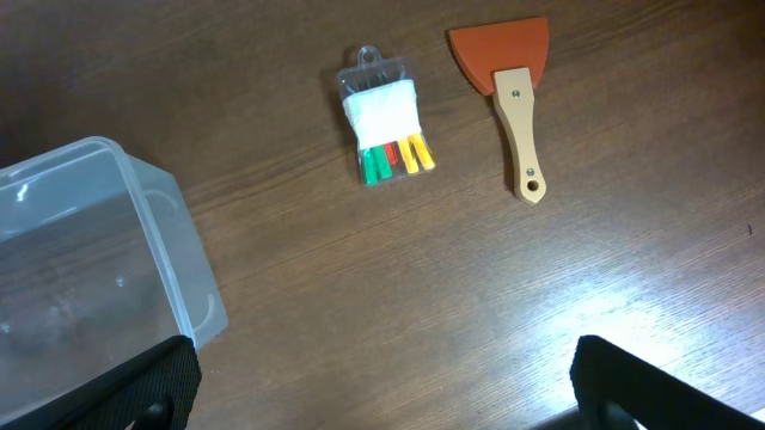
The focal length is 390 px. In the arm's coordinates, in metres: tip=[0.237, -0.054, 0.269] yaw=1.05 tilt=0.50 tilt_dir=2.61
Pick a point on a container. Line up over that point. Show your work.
Container: pixel (110, 287)
Where the gripper would land: (379, 271)
Gap right in the image ≈ -0.264 m
Gap up in the image ≈ -0.018 m
Image right, in the arm's axes = (cos(yaw), sin(yaw)) = (cos(1.05), sin(1.05)) = (0.498, 0.867)
Image up, in the arm's axes = (-sin(yaw), cos(yaw)) = (-0.867, 0.498)
Move = gap right * image right + gap up * image up = -0.264 * (0.498, 0.867) + (-0.018) * (-0.867, 0.498) = (-0.116, -0.238) m
New position = tip + move = (0.237, -0.054) + (-0.116, -0.238) = (0.121, -0.292) m
Length of the move = sqrt((-0.116)^2 + (-0.238)^2) = 0.265 m
Already lined up (within 0.02 m)? 0.265 >= 0.02, so no
